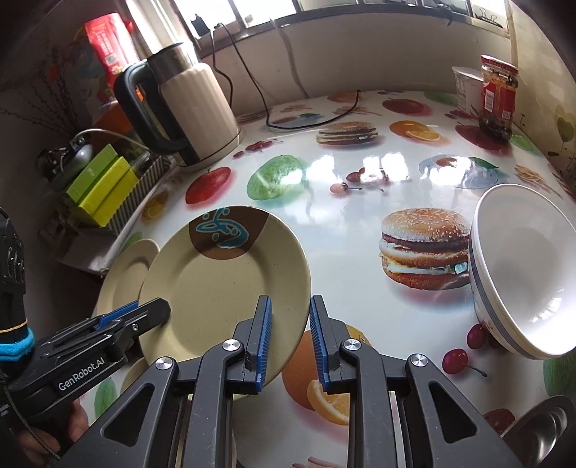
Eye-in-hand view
The spot at [466, 198] sits 17 cm from the camera.
The spot at [251, 233] lies at roughly 16 cm from the camera.
The depth of the spot at [362, 362] is 7 cm.
The spot at [229, 293] is at a depth of 15 cm.
The spot at [170, 148] appears at a camera distance of 28 cm.
As far as I can tell, the spot at [184, 353] is 13 cm from the camera.
The distance from the camera to the spot at [100, 281] comes out to 33 cm.
